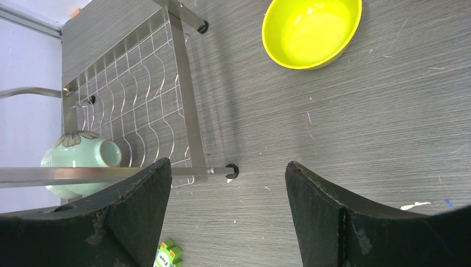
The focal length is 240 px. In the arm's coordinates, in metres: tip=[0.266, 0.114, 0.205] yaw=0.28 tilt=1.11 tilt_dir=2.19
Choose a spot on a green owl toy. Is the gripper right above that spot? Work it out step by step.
Green owl toy: pixel (169, 252)
Where the gripper would land: (313, 167)
Gap right in the image ≈ -0.246 m
Gap up in the image ≈ -0.145 m
Image right, in the arm's axes = (cos(yaw), sin(yaw)) = (cos(0.28), sin(0.28)) = (0.961, 0.276)
Image up, in the arm's axes = (-sin(yaw), cos(yaw)) = (-0.276, 0.961)
Move = gap right · image right + gap up · image up = -0.246 · (0.961, 0.276) + (-0.145) · (-0.276, 0.961) = (-0.196, -0.207) m
Target = tip + move = (0.266, 0.114) + (-0.196, -0.207) = (0.070, -0.093) m
Distance to move = √((-0.196)² + (-0.207)²) = 0.285 m
Lined up (within 0.02 m)? 0.285 ≥ 0.02, so no
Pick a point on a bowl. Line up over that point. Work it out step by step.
Bowl: pixel (309, 27)
Where the gripper would land: (313, 167)
Gap right in the image ≈ 0.009 m
Gap up in the image ≈ 0.182 m
Image right, in the arm's axes = (cos(yaw), sin(yaw)) = (cos(0.28), sin(0.28)) = (0.961, 0.276)
Image up, in the arm's axes = (-sin(yaw), cos(yaw)) = (-0.276, 0.961)
Move = gap right · image right + gap up · image up = 0.009 · (0.961, 0.276) + 0.182 · (-0.276, 0.961) = (-0.042, 0.177) m
Target = tip + move = (0.266, 0.114) + (-0.042, 0.177) = (0.224, 0.291) m
Distance to move = √((-0.042)² + 0.177²) = 0.182 m
Already lined up (within 0.02 m)? 0.182 ≥ 0.02, so no
